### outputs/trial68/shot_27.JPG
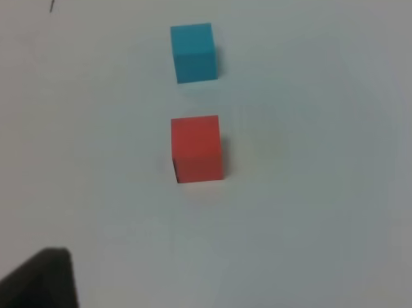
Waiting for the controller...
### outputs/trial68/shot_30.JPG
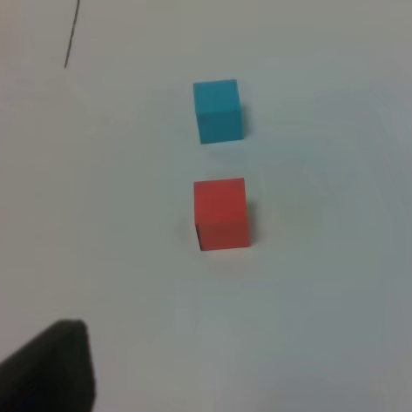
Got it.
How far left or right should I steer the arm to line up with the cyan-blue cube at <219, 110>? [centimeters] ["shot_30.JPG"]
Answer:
That's 3.6 centimetres left.
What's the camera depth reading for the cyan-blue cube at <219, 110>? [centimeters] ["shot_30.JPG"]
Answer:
Around 45.9 centimetres.
